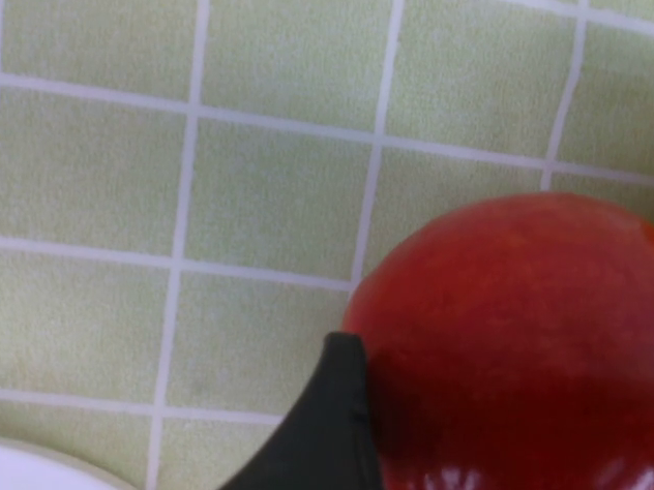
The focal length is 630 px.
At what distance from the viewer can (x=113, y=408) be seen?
0.166 m

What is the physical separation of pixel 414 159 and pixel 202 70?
0.058 meters

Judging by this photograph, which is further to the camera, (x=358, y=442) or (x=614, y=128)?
(x=614, y=128)

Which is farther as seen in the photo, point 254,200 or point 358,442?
point 254,200

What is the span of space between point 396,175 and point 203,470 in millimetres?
95

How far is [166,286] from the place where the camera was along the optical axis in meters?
0.163

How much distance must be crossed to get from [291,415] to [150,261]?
3.58 inches

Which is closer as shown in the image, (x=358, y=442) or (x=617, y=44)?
(x=358, y=442)

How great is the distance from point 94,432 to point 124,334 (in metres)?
0.028

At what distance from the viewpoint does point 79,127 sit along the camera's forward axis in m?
0.156

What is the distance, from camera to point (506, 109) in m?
0.165

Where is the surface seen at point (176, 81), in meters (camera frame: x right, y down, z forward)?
(-0.037, -0.041, 0.157)

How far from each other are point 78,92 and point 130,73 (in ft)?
0.044

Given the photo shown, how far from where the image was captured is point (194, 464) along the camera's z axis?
0.170 meters

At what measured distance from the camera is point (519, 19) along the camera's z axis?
0.163m

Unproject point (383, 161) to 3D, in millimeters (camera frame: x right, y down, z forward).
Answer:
(15, -22, 164)

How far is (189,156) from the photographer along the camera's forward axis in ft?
0.522

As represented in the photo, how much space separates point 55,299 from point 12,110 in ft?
0.156

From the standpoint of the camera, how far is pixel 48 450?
0.533 ft

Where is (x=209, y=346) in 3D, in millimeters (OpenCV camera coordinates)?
(-31, 27, 166)

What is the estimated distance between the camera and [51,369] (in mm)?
163
